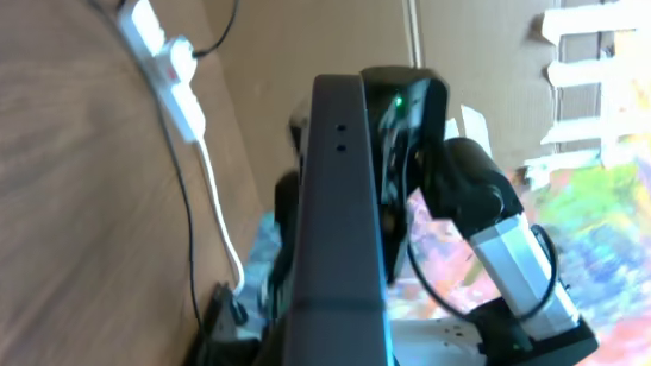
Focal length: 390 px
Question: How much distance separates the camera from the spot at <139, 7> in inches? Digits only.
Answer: 19.2

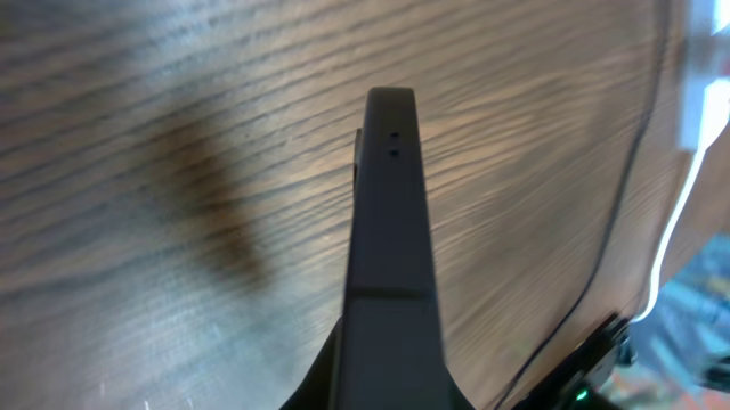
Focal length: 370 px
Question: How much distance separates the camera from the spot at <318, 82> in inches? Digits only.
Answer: 6.5

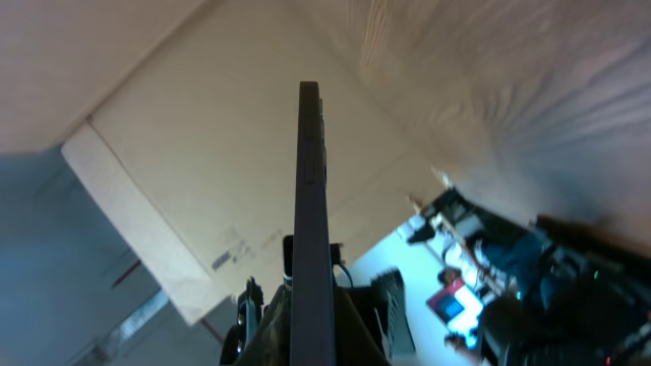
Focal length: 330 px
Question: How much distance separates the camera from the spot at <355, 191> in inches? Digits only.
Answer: 35.2

